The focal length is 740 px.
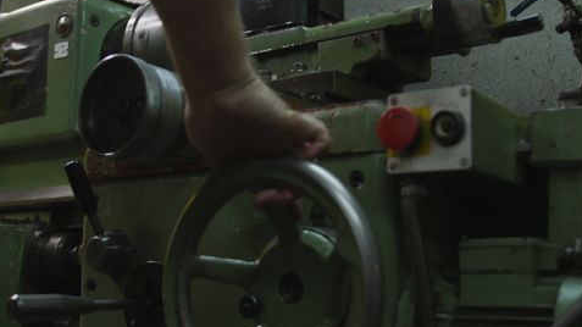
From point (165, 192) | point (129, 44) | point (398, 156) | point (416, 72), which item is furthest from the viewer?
point (129, 44)

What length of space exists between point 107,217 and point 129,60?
289mm

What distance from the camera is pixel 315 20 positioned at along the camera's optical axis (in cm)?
152

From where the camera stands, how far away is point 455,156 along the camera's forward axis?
0.81 meters

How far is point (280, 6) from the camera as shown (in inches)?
58.0

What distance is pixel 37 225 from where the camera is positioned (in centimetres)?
160

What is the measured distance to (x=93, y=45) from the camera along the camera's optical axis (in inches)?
68.8

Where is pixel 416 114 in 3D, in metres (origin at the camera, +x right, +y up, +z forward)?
(0.14, 0.06, 0.84)

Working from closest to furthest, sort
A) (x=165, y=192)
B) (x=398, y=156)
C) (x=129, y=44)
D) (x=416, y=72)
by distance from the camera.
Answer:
(x=398, y=156), (x=165, y=192), (x=416, y=72), (x=129, y=44)

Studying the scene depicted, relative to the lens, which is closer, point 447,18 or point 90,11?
point 447,18

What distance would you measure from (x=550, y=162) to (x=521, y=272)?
152mm

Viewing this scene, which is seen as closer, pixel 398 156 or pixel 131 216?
pixel 398 156

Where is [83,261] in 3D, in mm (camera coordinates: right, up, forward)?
(-330, -157, 1177)

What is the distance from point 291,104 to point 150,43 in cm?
54

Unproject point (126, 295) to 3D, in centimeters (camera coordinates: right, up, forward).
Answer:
(-24, -19, 106)

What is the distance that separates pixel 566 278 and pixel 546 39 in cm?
112

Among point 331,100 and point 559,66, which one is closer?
point 331,100

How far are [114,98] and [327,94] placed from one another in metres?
0.37

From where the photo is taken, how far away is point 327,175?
76cm

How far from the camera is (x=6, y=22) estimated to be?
1882mm

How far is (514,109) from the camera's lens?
6.02 ft

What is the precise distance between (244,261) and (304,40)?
0.55 m

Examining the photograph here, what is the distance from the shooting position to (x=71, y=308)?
956mm
